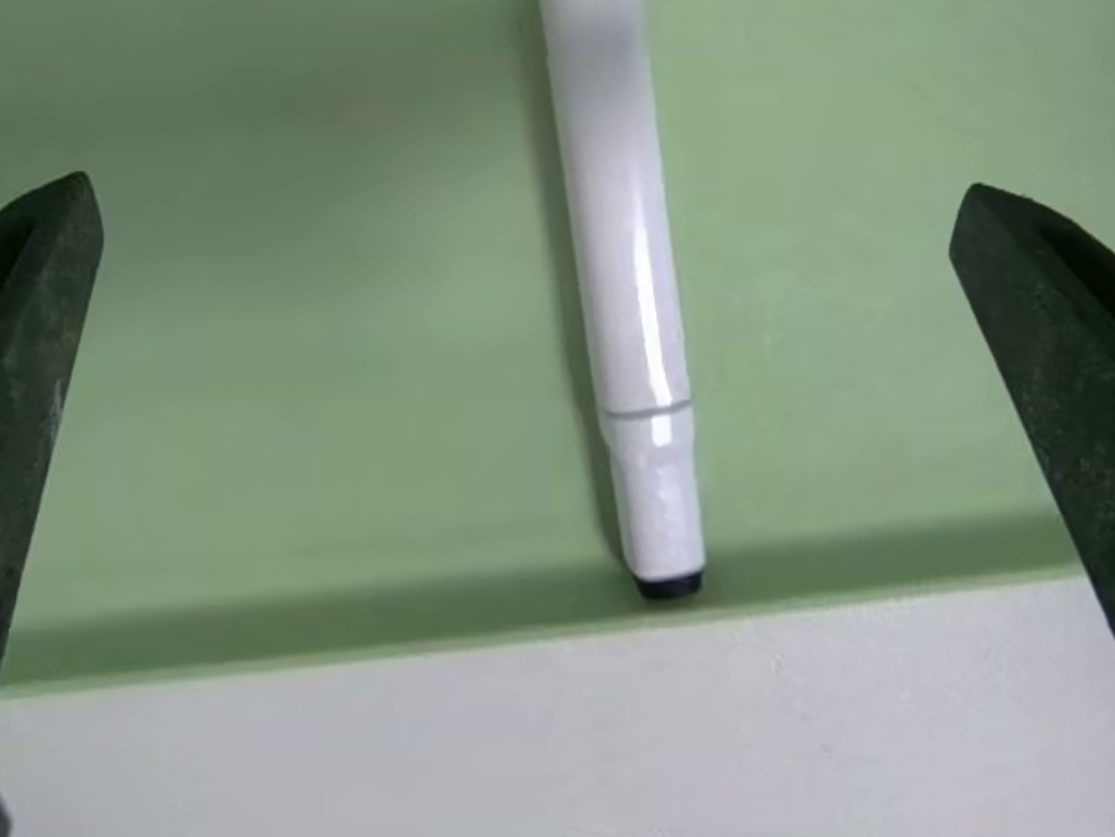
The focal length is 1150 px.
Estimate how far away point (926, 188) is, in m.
0.202
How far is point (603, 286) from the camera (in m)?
0.188
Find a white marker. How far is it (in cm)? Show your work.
Position in the image: (607, 138)
Edge pixels: (557, 140), (657, 127)
Apparent span = √((657 − 557)² + (140 − 127)²) = 101 px
Physical span ≈ 1.6 cm
Distance = focal length × physical span ÷ apparent span = 1150 × 1.6 ÷ 101 = 18.2 cm
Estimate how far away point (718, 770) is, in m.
0.229
